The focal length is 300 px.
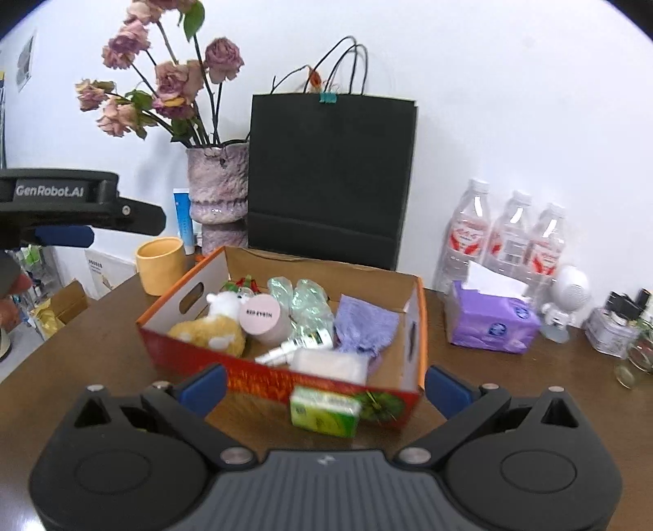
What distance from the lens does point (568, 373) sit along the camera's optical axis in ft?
1.193

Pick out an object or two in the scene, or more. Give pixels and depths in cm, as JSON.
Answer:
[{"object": "small spray bottle", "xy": [294, 347], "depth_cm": 35.6}, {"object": "purple cloth", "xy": [363, 326], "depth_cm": 42.0}, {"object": "white packet", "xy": [330, 363], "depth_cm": 31.9}, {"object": "plush toy", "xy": [212, 326], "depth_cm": 33.7}, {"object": "brown table", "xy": [511, 369], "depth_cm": 37.6}, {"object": "pink round jar", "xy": [263, 317], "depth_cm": 36.1}]

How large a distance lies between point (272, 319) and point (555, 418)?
0.320m

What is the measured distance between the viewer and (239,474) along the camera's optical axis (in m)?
0.049

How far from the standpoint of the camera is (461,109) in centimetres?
38.8

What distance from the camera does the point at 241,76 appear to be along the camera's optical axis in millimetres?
473

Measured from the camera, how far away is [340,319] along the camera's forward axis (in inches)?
16.27

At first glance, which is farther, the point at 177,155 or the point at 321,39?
the point at 177,155

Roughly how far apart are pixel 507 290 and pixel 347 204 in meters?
0.278

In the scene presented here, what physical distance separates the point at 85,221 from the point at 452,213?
51.8 centimetres

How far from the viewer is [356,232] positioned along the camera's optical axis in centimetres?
43.9

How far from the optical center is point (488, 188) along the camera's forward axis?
0.437 metres

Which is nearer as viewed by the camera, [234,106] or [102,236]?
[234,106]

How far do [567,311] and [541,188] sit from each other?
0.223 m

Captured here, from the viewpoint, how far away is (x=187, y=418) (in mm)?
69

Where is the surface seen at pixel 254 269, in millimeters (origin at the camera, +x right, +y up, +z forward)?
(-119, 43, 500)

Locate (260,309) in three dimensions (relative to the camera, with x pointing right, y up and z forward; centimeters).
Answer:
(-8.0, -1.7, 36.8)

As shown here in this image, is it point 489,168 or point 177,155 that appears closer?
point 489,168
